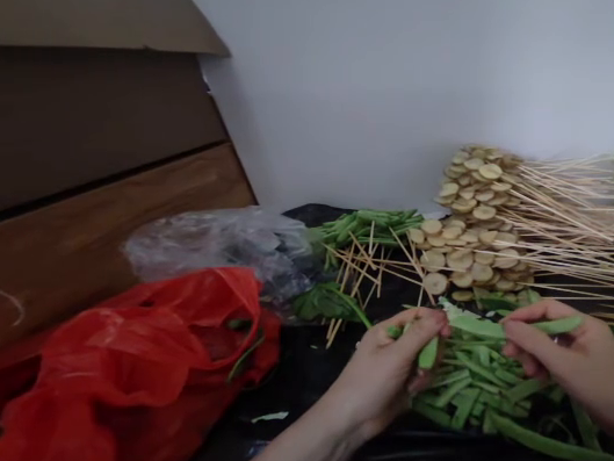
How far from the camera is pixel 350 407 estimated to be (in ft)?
0.860

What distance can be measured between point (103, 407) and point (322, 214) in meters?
0.459

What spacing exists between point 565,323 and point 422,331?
0.360 ft

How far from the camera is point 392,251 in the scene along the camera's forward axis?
1.854 feet

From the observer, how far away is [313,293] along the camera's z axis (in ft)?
1.650

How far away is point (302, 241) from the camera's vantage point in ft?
1.847

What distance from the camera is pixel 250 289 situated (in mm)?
444

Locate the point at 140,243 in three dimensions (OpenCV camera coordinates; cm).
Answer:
(-17.9, 1.8, 53.9)

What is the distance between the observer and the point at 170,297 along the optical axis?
1.444ft

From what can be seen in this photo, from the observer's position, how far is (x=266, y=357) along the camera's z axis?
41.8cm

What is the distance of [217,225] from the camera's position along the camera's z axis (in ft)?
1.741

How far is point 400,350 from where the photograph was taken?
27.3cm

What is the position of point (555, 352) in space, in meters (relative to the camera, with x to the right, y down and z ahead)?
(0.164, 0.114, 0.215)

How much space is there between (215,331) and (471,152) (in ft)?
1.365

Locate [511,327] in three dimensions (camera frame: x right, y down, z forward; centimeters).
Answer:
(14.9, 10.0, 24.8)
